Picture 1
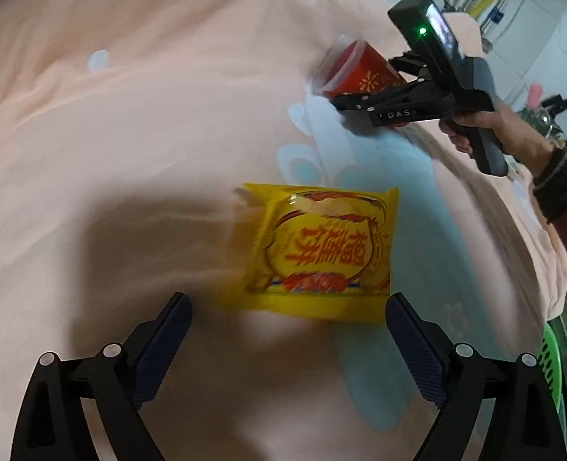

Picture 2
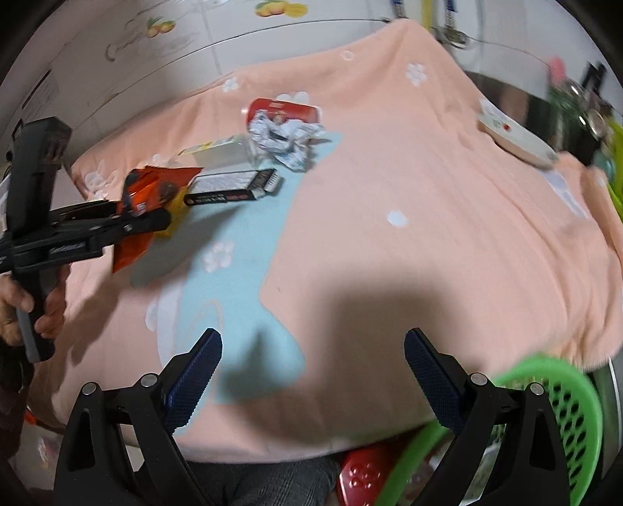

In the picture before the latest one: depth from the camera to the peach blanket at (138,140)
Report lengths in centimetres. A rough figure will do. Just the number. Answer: 16
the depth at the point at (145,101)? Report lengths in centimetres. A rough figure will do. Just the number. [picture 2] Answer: 33
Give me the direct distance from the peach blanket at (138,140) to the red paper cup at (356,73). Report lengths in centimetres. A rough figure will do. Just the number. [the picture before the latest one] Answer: 21
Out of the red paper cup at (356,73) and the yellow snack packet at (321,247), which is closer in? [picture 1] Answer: yellow snack packet
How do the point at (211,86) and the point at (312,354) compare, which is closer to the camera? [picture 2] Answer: point at (312,354)
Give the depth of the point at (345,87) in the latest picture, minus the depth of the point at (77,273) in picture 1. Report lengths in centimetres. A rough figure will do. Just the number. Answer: 26
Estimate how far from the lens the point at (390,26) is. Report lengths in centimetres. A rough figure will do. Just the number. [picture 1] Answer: 28
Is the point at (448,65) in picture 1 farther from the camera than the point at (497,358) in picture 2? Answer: yes
